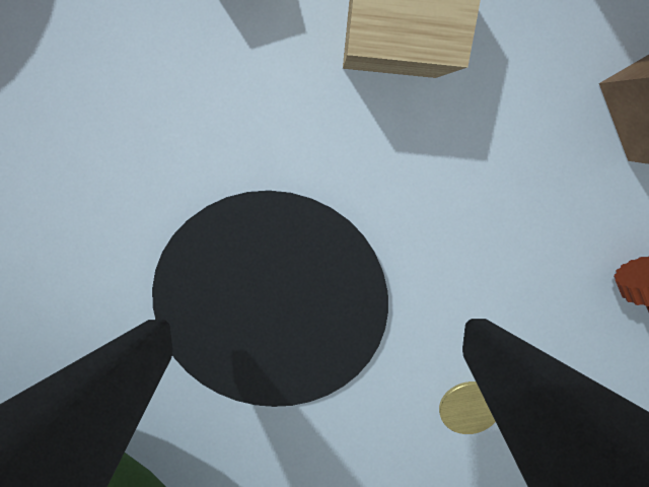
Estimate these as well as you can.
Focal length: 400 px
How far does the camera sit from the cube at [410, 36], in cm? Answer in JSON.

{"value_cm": 9.7}

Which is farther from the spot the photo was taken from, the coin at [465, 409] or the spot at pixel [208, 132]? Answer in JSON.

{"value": "coin at [465, 409]"}

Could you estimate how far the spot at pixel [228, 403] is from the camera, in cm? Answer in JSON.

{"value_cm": 16.7}

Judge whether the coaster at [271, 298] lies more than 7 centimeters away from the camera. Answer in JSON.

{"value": true}

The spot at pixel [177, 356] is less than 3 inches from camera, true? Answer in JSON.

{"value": false}

